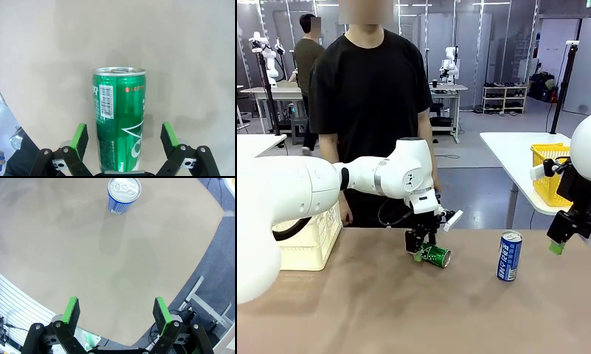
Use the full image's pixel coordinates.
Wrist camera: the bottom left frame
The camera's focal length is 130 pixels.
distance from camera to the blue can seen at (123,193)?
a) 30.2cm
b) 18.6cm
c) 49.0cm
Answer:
b)
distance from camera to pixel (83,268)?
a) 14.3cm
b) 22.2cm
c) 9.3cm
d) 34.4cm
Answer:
d)
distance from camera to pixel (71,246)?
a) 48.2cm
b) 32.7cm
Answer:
b)
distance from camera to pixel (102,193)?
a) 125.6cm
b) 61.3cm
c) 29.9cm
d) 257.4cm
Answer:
c)
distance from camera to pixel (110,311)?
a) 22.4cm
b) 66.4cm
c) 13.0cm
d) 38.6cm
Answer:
d)
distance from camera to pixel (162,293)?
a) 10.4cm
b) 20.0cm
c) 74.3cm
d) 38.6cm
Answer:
d)
